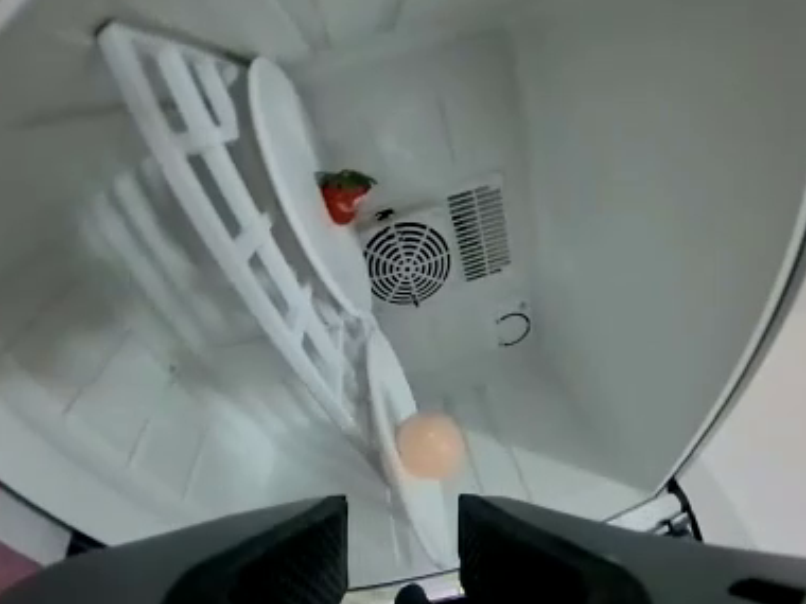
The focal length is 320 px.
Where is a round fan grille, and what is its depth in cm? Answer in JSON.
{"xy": [406, 257], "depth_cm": 26.9}
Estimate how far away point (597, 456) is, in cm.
27.0
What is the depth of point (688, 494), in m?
0.212
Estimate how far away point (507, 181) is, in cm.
24.8
